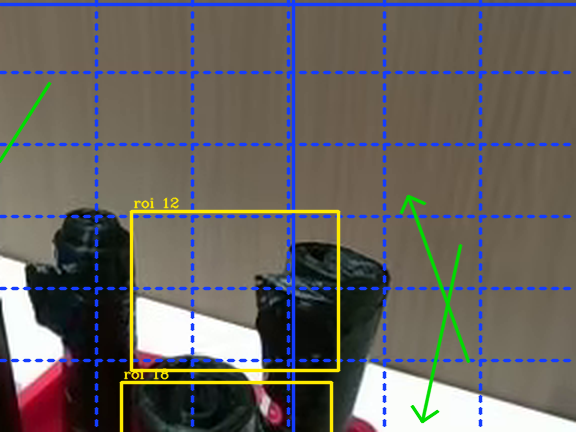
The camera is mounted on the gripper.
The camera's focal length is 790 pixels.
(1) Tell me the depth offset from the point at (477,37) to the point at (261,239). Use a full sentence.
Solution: Behind the point at (477,37), at a greater camera distance, sits the point at (261,239), by 10.7 centimeters.
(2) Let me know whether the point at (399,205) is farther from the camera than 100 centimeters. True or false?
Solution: false
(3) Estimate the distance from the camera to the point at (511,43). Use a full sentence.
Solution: The distance between the lens and the point at (511,43) is 46.6 centimeters.
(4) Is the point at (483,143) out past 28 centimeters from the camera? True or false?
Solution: true
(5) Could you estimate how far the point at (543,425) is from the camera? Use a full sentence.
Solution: The camera's distance to the point at (543,425) comes out to 52.4 centimeters.
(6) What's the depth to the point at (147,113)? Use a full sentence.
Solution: The distance between the lens and the point at (147,113) is 58.0 centimeters.
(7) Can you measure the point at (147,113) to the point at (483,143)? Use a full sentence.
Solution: Going straight from the point at (147,113) to the point at (483,143) covers 23.9 centimeters.
